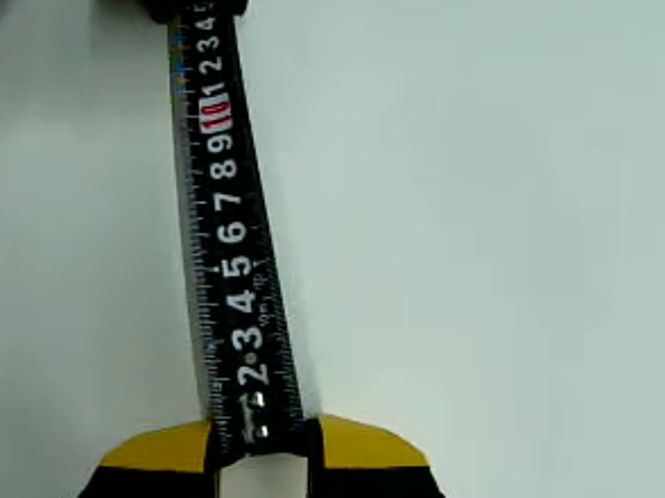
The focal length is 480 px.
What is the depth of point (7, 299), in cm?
13.6
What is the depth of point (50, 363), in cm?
12.9
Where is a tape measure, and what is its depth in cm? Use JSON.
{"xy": [240, 324], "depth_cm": 11.5}
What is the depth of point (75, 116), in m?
0.161
